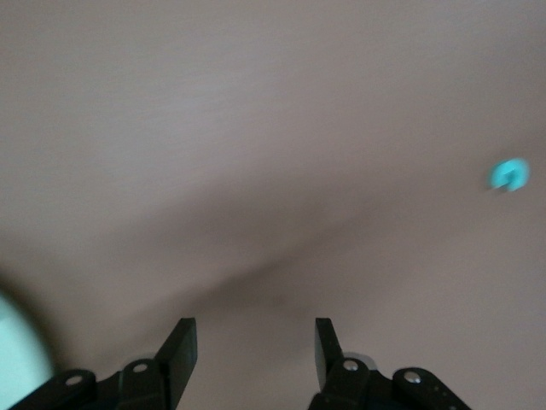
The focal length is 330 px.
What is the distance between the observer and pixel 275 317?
0.25 m

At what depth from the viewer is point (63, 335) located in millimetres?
222

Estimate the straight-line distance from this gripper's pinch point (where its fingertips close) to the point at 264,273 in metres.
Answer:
0.08

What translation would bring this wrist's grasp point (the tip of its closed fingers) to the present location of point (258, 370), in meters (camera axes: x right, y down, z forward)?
(-0.003, 0.060, 0.084)

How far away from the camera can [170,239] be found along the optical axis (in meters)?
0.23

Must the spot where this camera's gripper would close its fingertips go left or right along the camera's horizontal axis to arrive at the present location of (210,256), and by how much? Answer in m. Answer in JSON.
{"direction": "left", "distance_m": 0.036}

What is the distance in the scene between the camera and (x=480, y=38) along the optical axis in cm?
24.4

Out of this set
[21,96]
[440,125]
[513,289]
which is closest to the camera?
[21,96]

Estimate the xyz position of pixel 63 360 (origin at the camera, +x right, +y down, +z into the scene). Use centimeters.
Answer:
(-14.5, 10.4, 22.4)

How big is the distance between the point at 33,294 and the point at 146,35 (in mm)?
184

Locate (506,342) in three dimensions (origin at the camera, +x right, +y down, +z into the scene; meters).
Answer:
(0.198, 0.115, 0.282)

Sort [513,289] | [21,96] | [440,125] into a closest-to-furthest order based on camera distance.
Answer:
[21,96] → [440,125] → [513,289]

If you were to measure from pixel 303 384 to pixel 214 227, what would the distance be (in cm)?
14.2

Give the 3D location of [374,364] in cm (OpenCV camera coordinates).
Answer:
(7.9, 12.4, 26.3)

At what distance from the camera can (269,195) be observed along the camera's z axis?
9.20 inches

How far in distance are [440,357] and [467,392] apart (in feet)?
0.14

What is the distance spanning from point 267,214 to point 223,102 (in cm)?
8.2

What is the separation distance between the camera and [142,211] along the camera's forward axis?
22.1 centimetres

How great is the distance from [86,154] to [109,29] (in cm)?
7.9

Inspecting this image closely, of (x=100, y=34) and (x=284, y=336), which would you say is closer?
(x=100, y=34)

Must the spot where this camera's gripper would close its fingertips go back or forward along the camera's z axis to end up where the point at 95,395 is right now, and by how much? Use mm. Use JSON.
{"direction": "back", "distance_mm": 59}

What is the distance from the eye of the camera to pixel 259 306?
24.3 cm

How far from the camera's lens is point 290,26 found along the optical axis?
222mm

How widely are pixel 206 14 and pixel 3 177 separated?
164 mm

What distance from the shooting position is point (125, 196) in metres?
0.22

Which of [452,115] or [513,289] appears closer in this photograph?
[452,115]

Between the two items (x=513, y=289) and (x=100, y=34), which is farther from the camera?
(x=513, y=289)
